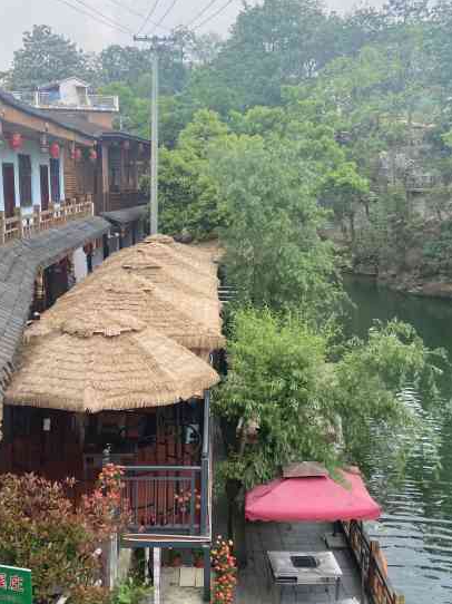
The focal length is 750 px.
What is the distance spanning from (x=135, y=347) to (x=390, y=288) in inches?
1652

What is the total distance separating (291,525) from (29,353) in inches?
258

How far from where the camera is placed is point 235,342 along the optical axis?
1338cm

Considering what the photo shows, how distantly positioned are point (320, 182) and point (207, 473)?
53.1ft

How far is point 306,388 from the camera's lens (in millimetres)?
12200

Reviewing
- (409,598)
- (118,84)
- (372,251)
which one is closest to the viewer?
(409,598)

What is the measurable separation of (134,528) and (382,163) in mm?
47387

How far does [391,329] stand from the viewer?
16.6 m

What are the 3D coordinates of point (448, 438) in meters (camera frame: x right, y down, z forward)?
(6.70, 4.12, 22.61)

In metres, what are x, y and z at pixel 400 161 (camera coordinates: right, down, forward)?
(12.18, -9.84, 52.86)

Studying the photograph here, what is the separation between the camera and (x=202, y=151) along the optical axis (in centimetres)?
3634

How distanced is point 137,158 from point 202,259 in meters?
22.0

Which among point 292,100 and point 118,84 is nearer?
point 292,100

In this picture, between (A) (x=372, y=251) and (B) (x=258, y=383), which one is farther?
(A) (x=372, y=251)

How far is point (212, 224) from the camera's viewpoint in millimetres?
32657

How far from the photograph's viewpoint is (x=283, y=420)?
12020mm

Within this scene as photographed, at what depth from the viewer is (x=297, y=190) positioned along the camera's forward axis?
74.2ft

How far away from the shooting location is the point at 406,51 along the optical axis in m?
66.2

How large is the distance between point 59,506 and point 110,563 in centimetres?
136

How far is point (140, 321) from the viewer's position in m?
11.3

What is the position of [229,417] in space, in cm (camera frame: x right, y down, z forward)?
(6, 195, 1258)

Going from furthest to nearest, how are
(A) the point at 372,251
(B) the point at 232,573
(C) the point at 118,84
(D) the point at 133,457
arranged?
(C) the point at 118,84
(A) the point at 372,251
(D) the point at 133,457
(B) the point at 232,573

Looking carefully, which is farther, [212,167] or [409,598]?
[212,167]
